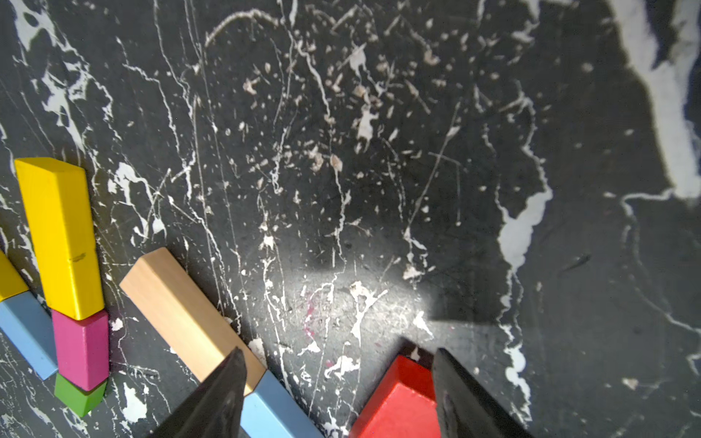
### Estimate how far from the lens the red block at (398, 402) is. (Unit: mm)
109

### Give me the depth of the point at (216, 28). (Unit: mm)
100

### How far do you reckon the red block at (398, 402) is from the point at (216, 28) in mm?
167

